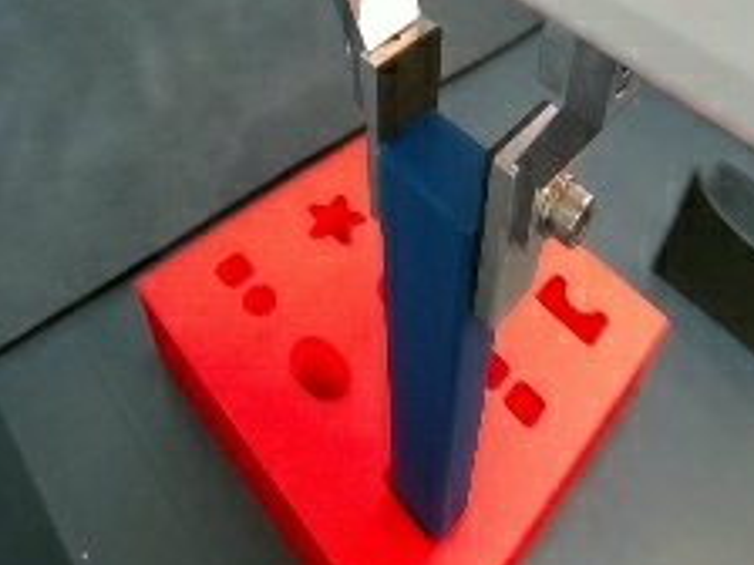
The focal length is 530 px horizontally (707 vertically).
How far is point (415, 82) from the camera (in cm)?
13.6
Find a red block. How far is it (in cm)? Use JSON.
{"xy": [270, 321], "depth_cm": 29.7}
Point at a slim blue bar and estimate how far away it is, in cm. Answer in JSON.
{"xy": [432, 173], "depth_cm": 13.2}
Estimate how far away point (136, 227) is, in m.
0.365
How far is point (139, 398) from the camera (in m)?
0.321
